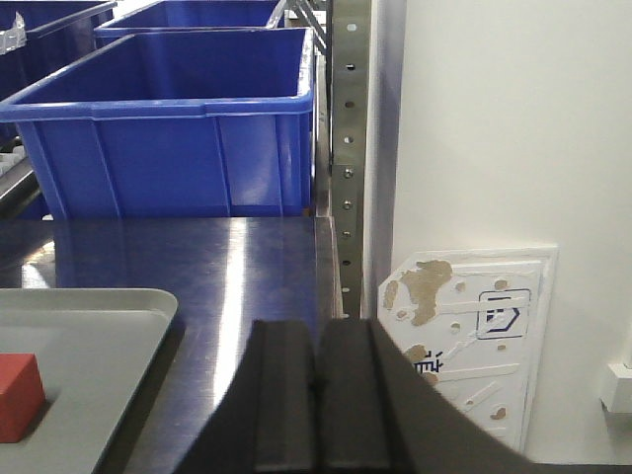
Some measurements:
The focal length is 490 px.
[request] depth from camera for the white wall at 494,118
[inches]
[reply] Depth: 30.0 in.
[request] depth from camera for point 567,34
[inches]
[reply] Depth: 28.0 in.
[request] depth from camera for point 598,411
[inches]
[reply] Depth: 38.8 in.
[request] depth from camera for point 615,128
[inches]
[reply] Depth: 30.1 in.
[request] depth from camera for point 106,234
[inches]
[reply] Depth: 21.6 in.
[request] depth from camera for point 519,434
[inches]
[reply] Depth: 39.1 in.
